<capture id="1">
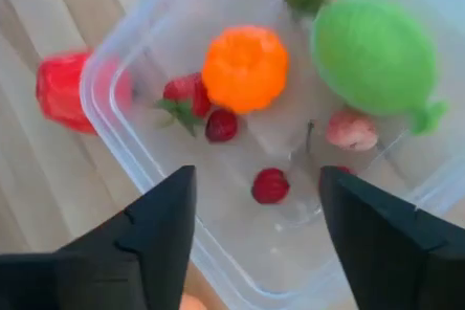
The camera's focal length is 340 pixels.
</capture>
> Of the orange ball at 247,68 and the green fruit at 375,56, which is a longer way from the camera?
The orange ball
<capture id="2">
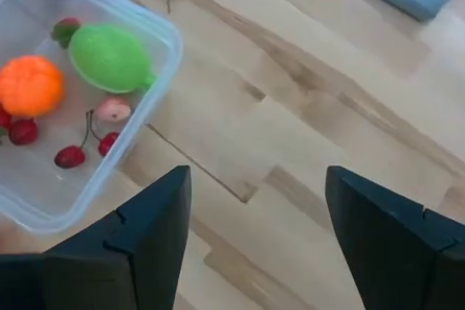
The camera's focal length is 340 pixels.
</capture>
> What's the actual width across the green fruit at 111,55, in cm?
Around 6.5 centimeters
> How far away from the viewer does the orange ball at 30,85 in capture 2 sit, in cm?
Around 26.9 centimeters
